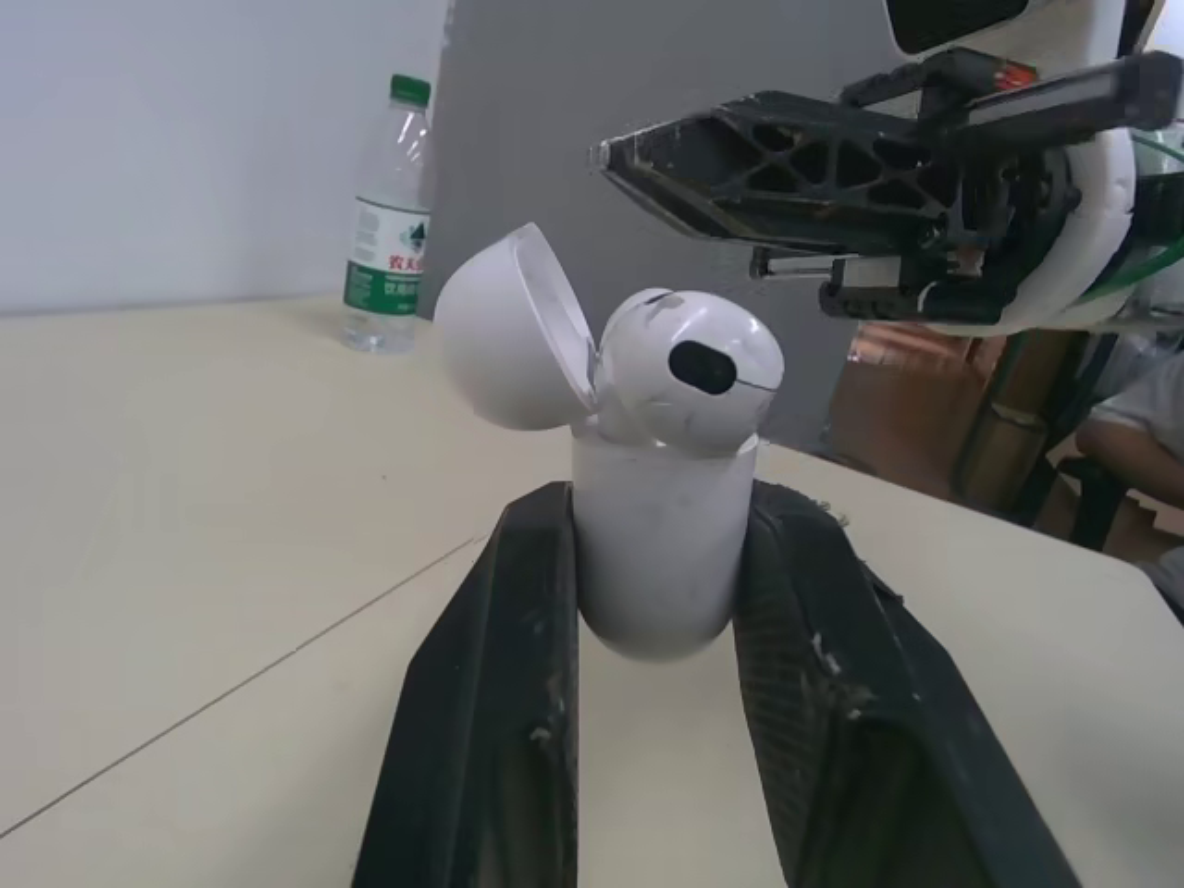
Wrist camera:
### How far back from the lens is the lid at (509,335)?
Estimated at 7 centimeters.

